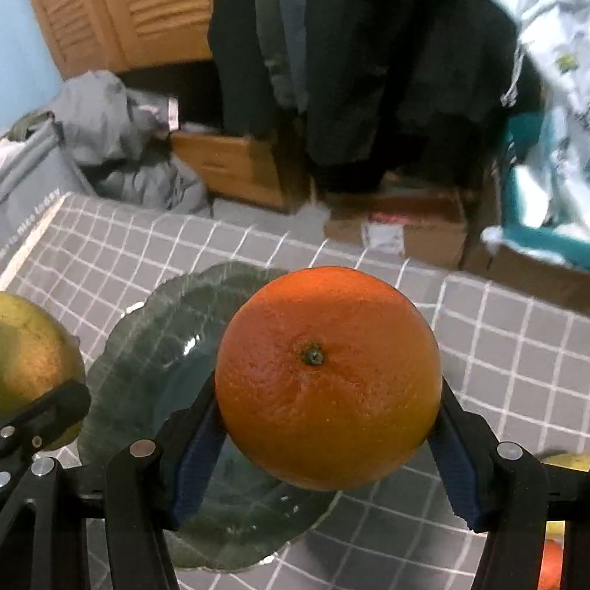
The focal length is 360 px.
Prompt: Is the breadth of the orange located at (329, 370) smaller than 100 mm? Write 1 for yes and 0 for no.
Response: 1

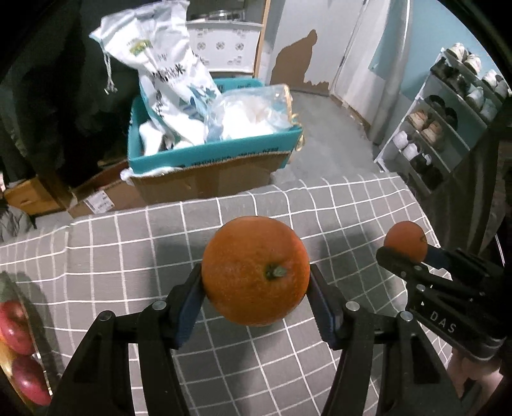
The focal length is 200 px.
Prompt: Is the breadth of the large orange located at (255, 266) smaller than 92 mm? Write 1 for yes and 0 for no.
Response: 1

